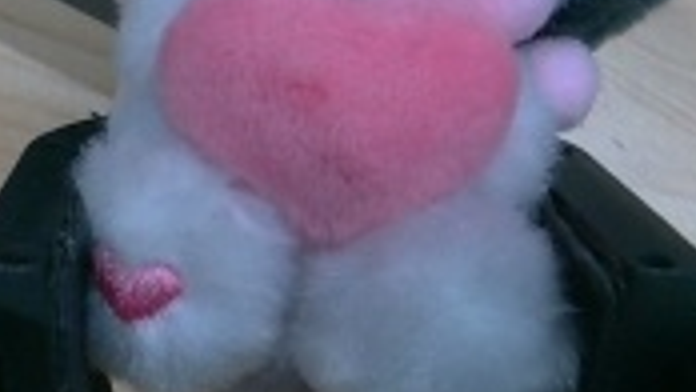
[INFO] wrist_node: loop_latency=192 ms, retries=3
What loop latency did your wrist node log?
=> 192 ms
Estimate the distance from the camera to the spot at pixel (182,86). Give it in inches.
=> 2.6 in
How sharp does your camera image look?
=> The image is soft and blurry, with little fine detail.
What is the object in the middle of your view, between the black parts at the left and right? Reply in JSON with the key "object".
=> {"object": "plush toy"}
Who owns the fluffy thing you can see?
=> I can't tell from the photo.
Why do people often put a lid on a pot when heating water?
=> A lid keeps heat in, so the water boils sooner.
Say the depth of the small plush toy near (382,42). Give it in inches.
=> 2.5 in
